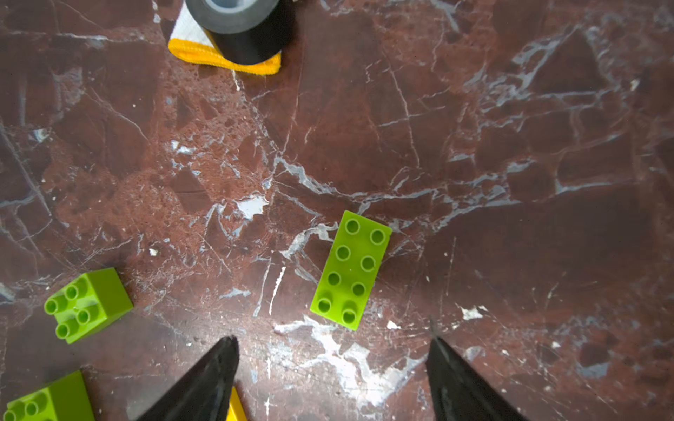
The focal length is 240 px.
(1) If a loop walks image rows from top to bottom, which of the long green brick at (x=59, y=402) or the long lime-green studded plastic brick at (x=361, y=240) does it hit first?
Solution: The long lime-green studded plastic brick.
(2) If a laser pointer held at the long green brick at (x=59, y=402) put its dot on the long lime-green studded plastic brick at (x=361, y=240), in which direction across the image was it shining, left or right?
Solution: Right.
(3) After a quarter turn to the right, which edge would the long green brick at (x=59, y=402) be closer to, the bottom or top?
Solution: Top.
